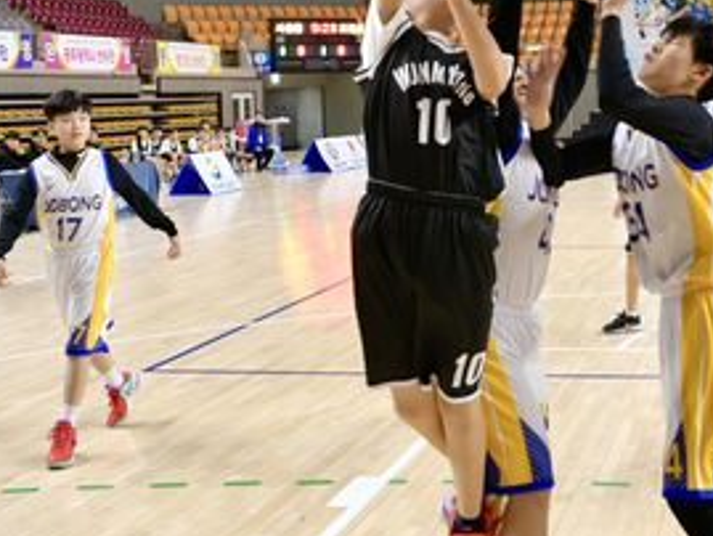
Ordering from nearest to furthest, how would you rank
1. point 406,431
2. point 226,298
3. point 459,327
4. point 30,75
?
1. point 459,327
2. point 406,431
3. point 226,298
4. point 30,75

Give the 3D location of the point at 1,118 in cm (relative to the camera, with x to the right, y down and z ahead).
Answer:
(-631, -275, 2353)

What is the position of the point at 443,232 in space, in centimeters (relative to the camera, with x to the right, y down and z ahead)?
(21, -9, 302)

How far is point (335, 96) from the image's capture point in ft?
110

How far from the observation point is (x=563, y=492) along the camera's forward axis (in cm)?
499

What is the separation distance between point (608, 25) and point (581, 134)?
0.32m

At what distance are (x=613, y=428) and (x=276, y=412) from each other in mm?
1749

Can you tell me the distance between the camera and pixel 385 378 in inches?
122

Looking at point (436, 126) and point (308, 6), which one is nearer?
point (436, 126)

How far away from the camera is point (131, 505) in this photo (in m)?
5.20

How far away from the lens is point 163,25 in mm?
31427

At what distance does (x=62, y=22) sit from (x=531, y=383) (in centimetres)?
2629

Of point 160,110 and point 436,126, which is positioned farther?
point 160,110

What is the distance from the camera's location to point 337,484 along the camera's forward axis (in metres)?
5.31

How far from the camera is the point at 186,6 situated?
31814 mm

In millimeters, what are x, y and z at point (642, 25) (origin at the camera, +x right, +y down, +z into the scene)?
(5608, -4751, 23875)

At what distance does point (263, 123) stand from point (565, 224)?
13.1 metres

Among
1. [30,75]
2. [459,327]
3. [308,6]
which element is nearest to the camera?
[459,327]

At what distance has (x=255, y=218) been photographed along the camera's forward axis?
1696 centimetres

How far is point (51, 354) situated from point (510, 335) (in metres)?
5.72

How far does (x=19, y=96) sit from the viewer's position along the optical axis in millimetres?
23713

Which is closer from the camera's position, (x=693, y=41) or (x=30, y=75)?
(x=693, y=41)

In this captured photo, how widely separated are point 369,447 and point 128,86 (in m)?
21.7
